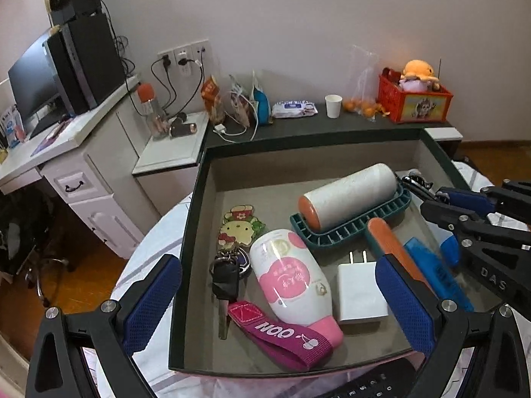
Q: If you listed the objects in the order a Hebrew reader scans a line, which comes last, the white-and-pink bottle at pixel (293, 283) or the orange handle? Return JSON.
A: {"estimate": "the white-and-pink bottle"}
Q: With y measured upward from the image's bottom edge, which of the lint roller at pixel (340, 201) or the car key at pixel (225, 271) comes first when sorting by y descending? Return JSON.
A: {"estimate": "the lint roller"}
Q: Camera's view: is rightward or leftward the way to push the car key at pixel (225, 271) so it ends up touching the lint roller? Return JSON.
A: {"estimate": "rightward"}
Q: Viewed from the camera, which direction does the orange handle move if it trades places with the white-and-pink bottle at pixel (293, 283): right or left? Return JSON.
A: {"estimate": "left"}
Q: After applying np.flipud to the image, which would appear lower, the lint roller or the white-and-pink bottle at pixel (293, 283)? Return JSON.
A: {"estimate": "the lint roller"}
